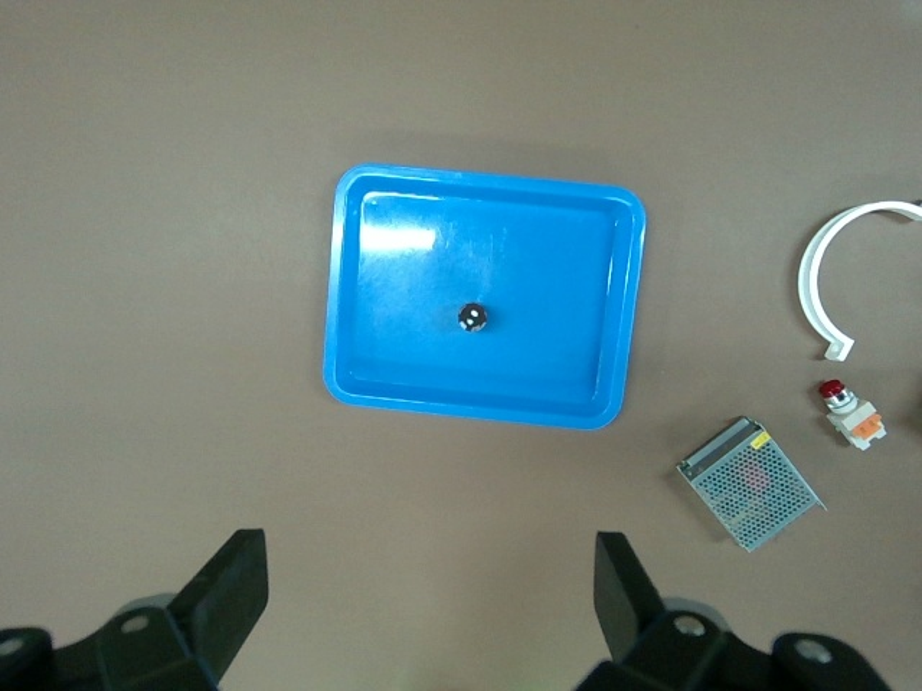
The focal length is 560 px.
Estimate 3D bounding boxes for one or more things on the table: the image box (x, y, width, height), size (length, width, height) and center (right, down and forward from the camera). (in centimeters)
1. metal power supply: [677, 417, 148, 134]; [12.7, 10.0, 4.2]; [32.3, 15.6, 62.9] cm
2. blue plastic tray: [324, 164, 321, 265]; [33.1, 26.2, 3.2]; [2.2, -5.2, 62.1] cm

